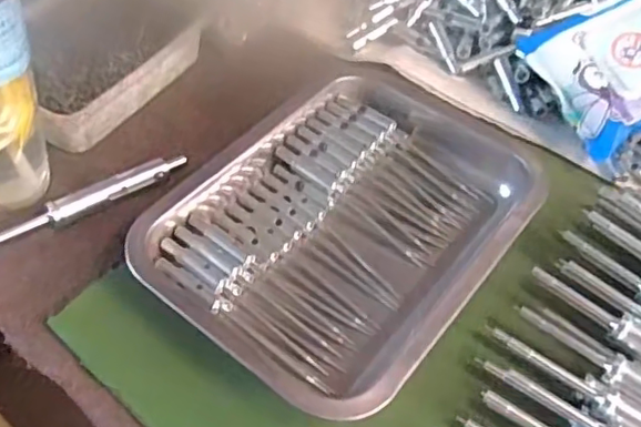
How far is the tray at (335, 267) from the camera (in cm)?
44.5
